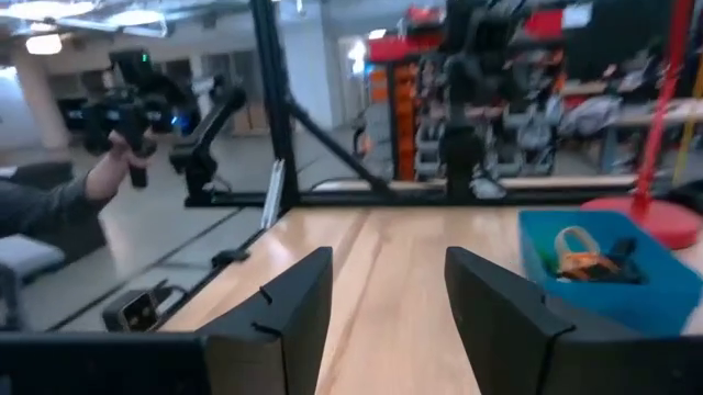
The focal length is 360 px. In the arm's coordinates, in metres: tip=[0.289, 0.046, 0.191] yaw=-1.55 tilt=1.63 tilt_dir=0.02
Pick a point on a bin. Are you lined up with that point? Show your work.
Bin: at (600, 269)
Going straight down, the gripper lands: below the picture
Error right in the picture ≈ 0.239 m
Error up in the picture ≈ 0.243 m
Picture right, in the arm's axes = (cos(yaw), sin(yaw)) = (cos(-1.55), sin(-1.55)) = (0.021, -1.000)
Picture up, in the arm's axes = (-sin(yaw), cos(yaw)) = (1.000, 0.021)
Move = error right · picture right + error up · picture up = 0.239 · (0.021, -1.000) + 0.243 · (1.000, 0.021) = (0.248, -0.234) m
Goal = tip + move = (0.289, 0.046) + (0.248, -0.234) = (0.537, -0.188) m
Length of the move = √(0.248² + (-0.234)²) = 0.341 m
Lined up (within 0.02 m)? 0.341 ≥ 0.02, so no
